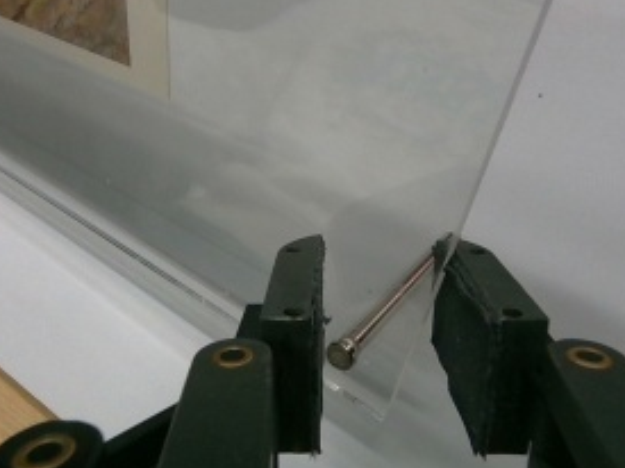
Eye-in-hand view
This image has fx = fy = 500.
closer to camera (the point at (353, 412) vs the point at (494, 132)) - the point at (353, 412)
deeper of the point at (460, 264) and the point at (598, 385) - the point at (460, 264)
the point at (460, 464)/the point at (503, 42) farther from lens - the point at (503, 42)
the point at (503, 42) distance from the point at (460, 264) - 15.0 centimeters
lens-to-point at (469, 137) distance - 19.4 centimeters
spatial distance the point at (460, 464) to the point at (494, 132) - 12.3 centimeters
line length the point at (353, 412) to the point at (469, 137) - 11.4 centimeters
